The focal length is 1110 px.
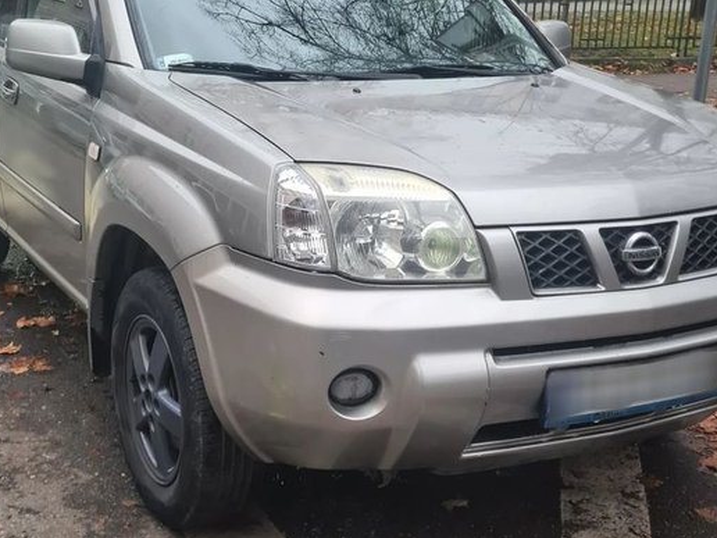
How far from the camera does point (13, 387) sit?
4.59 m

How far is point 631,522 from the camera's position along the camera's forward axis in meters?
3.67

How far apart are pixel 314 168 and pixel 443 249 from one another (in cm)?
39

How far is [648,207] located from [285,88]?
3.93ft

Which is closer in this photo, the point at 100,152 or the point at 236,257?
the point at 236,257

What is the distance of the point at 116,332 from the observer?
3.58 metres

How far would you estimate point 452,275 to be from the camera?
281 centimetres

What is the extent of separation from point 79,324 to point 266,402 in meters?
2.85

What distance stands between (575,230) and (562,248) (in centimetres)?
6

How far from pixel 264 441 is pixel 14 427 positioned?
1710 mm

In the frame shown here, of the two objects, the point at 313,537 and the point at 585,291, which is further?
the point at 313,537

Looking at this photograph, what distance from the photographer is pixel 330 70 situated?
3.72m

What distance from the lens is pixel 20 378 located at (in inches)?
184

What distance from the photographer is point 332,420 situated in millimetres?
2730

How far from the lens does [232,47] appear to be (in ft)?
12.2

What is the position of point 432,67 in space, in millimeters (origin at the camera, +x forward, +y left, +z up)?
(3913, -258, 702)

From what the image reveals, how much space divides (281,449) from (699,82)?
14.5 feet

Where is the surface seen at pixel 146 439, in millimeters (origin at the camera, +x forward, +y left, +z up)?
(3556, 691, -557)

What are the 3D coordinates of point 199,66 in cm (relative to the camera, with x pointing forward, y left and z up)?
(362, 52, 66)

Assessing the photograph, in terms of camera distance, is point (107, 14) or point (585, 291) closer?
point (585, 291)

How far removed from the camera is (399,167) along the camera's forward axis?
9.40ft
